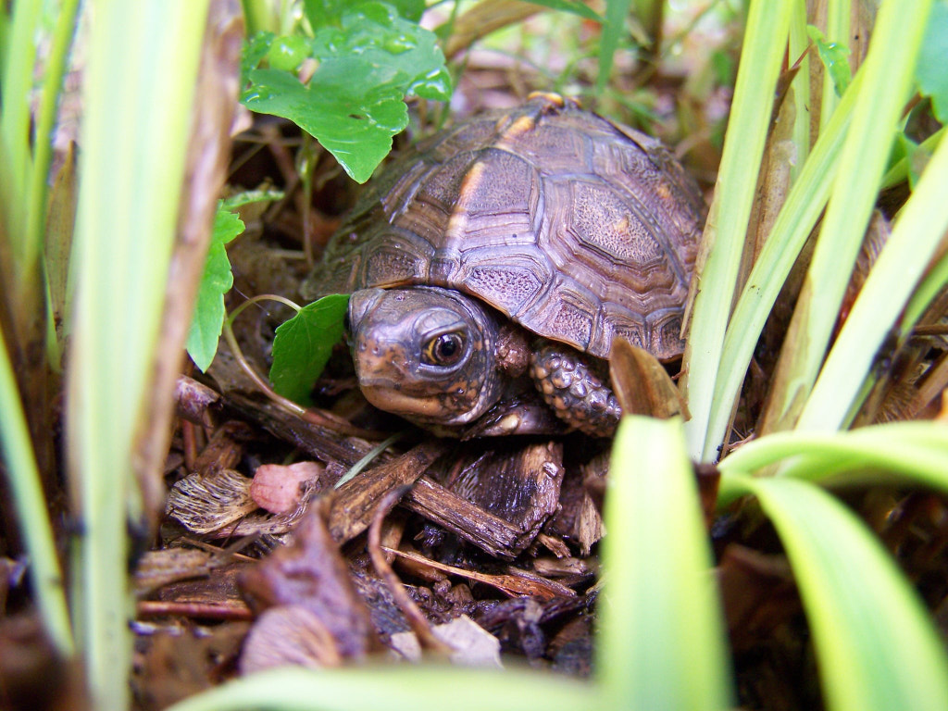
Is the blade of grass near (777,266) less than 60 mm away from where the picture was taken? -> No
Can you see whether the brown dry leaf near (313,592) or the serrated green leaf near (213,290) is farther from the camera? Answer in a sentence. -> I think the serrated green leaf.
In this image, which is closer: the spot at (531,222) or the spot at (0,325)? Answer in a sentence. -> The closer one is the spot at (0,325).
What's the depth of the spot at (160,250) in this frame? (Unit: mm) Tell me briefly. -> Depth: 70 mm.
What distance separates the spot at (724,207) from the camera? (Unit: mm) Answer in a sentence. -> Its depth is about 109 mm.
